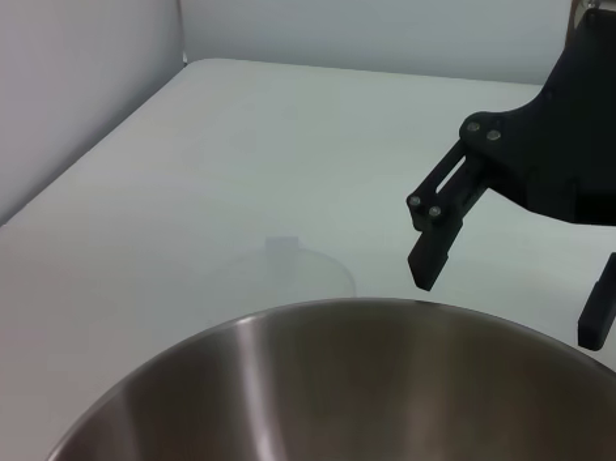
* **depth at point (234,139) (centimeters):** 67.2
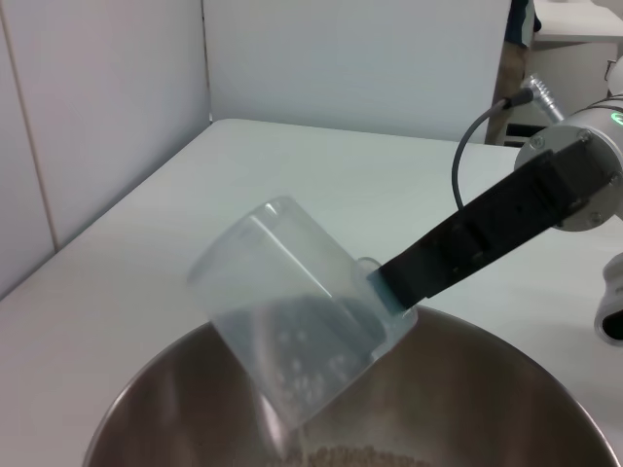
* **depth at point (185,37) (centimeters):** 75.5
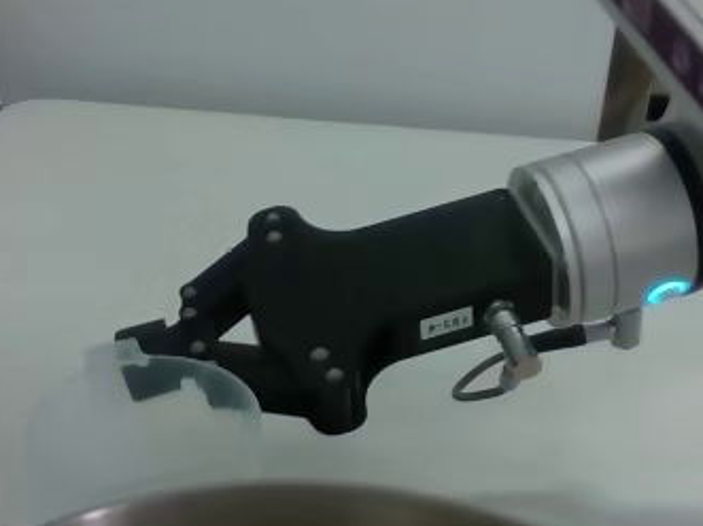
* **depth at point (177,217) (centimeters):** 68.8
